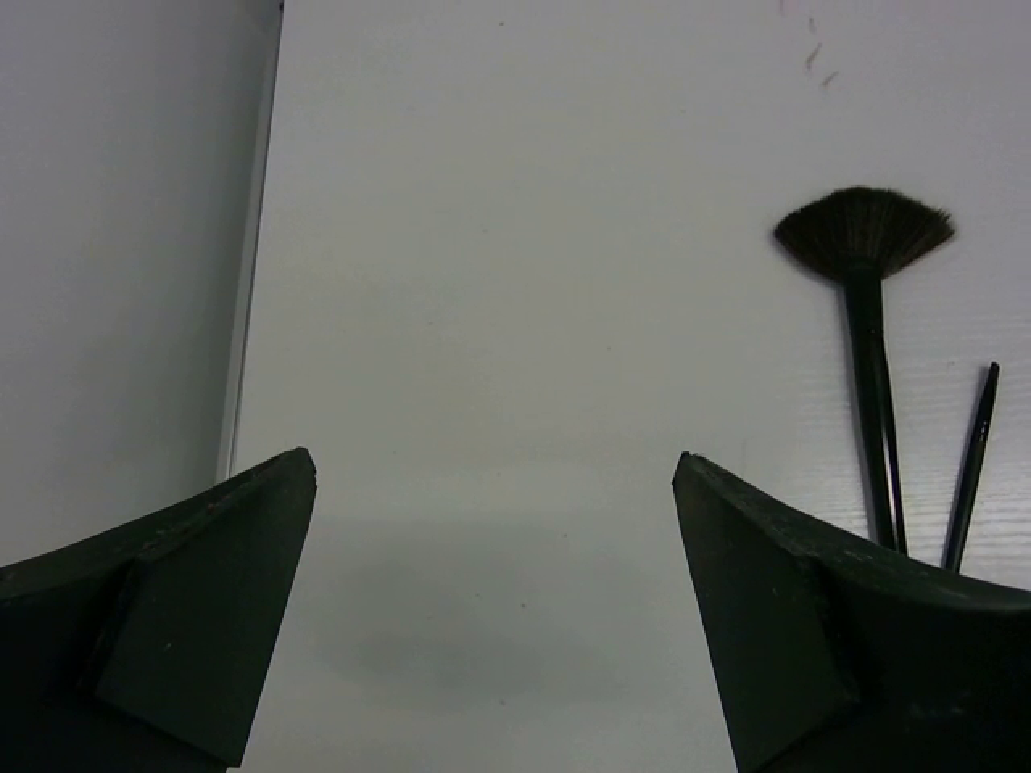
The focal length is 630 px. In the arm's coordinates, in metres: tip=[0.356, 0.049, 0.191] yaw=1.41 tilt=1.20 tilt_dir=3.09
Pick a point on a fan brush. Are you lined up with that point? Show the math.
Fan brush: pixel (862, 242)
Spot straight below the gripper: (606, 531)
Error right in the image ≈ 0.137 m
Error up in the image ≈ 0.133 m
Image right, in the arm's axes = (cos(yaw), sin(yaw)) = (cos(1.41), sin(1.41)) = (0.160, 0.987)
Image up, in the arm's axes = (-sin(yaw), cos(yaw)) = (-0.987, 0.160)
Move = error right * image right + error up * image up = 0.137 * (0.160, 0.987) + 0.133 * (-0.987, 0.160) = (-0.109, 0.156) m
New position = tip + move = (0.356, 0.049) + (-0.109, 0.156) = (0.247, 0.205) m
Distance to move = sqrt((-0.109)^2 + 0.156^2) = 0.190 m
Lined up (within 0.02 m)? 0.190 >= 0.02, so no
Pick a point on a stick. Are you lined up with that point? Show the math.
Stick: pixel (975, 461)
Spot straight below the gripper: (606, 531)
Error right in the image ≈ 0.167 m
Error up in the image ≈ 0.023 m
Image right, in the arm's axes = (cos(yaw), sin(yaw)) = (cos(1.41), sin(1.41)) = (0.160, 0.987)
Image up, in the arm's axes = (-sin(yaw), cos(yaw)) = (-0.987, 0.160)
Move = error right * image right + error up * image up = 0.167 * (0.160, 0.987) + 0.023 * (-0.987, 0.160) = (0.004, 0.169) m
New position = tip + move = (0.356, 0.049) + (0.004, 0.169) = (0.360, 0.218) m
Distance to move = sqrt(0.004^2 + 0.169^2) = 0.169 m
Lined up (within 0.02 m)? 0.169 >= 0.02, so no
